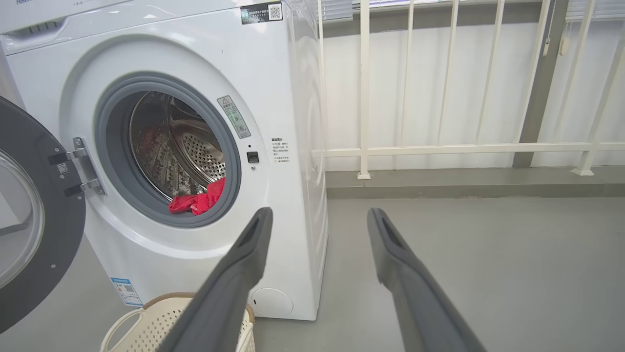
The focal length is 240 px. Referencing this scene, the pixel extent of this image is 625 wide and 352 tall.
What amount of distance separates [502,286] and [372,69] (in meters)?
1.093

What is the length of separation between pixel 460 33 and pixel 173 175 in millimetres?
1397

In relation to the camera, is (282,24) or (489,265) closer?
(282,24)

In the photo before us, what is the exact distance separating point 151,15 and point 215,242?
1.474ft

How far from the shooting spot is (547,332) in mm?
544

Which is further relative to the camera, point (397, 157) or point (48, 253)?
point (397, 157)

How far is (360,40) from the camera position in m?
1.151

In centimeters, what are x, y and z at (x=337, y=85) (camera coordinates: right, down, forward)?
(14.2, -58.1, 127.6)

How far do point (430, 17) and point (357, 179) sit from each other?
85.0cm

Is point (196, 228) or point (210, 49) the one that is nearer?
point (210, 49)

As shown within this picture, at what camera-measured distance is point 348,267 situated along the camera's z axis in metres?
0.828

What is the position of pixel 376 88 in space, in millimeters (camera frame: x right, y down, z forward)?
(343, -558, 1256)

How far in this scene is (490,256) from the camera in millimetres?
807

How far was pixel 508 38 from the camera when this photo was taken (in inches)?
42.40

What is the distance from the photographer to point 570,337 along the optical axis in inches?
20.65

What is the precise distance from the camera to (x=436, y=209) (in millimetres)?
1117

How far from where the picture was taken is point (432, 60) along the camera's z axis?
116.4 cm

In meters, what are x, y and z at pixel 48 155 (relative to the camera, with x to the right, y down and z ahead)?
(-0.520, -0.077, 0.454)

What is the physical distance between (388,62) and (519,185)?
0.879 meters

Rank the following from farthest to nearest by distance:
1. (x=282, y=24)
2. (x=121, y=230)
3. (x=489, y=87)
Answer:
(x=489, y=87)
(x=121, y=230)
(x=282, y=24)

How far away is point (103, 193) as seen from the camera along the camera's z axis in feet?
1.827

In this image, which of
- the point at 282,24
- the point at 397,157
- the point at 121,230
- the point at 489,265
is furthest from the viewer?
the point at 397,157

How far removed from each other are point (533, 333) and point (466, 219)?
0.543m
